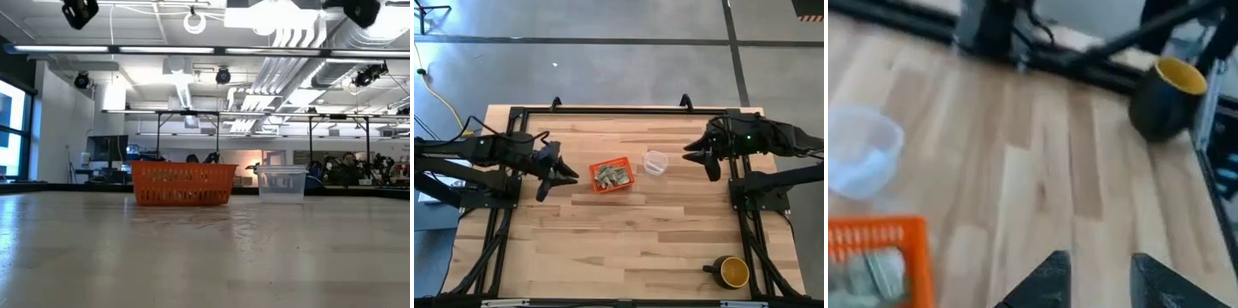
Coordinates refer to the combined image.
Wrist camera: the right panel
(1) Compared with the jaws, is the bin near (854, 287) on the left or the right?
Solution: For alignment with the bin near (854, 287), the direction of travel is left.
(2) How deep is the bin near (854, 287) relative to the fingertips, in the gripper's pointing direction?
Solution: Counting only the direction the gripper points, the bin near (854, 287) is ahead of the jaw tips by 196 millimeters.
